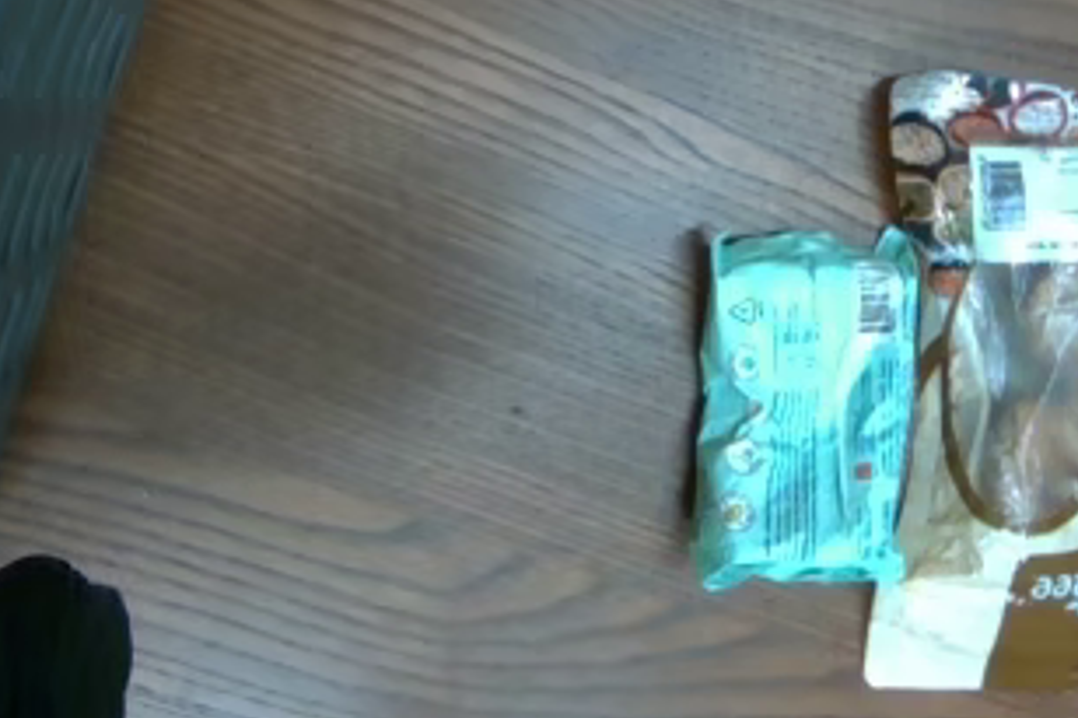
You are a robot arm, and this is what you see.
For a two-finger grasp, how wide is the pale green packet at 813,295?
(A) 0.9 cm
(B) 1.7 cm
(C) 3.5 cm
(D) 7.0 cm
D

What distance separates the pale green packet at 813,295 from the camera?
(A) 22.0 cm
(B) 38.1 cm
B

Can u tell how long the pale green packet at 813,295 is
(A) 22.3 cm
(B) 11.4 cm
B

